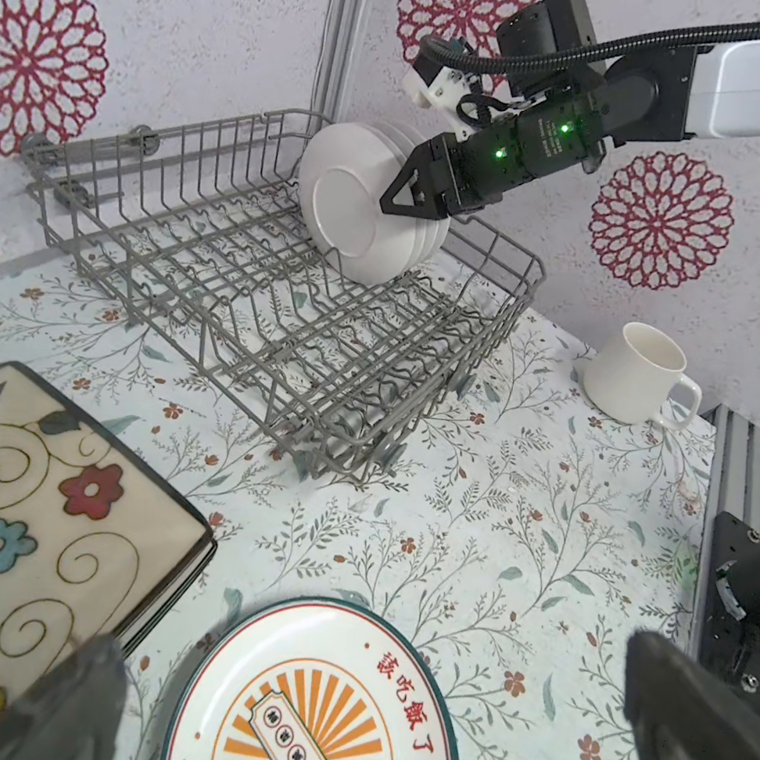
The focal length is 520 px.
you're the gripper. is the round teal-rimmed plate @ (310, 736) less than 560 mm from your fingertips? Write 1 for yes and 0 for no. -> 1
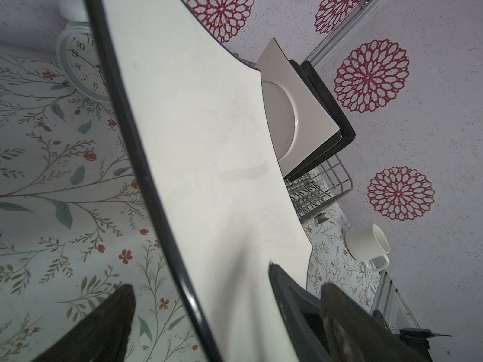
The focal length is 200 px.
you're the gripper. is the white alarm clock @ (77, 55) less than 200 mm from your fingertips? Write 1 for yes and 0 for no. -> 0
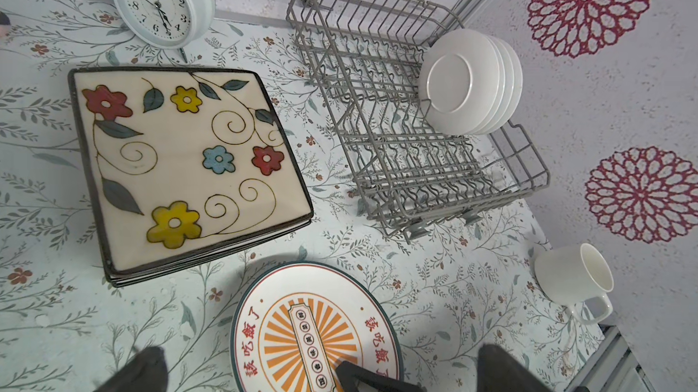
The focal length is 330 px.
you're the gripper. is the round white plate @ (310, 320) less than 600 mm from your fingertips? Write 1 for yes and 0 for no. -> 1
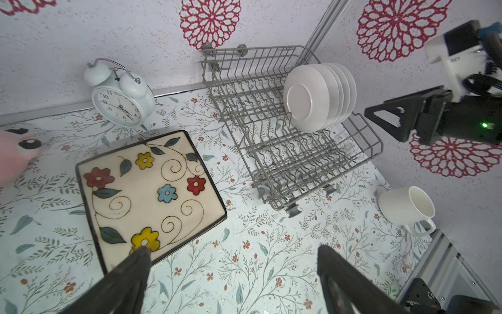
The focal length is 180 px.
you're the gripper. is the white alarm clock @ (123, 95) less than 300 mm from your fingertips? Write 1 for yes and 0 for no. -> 0
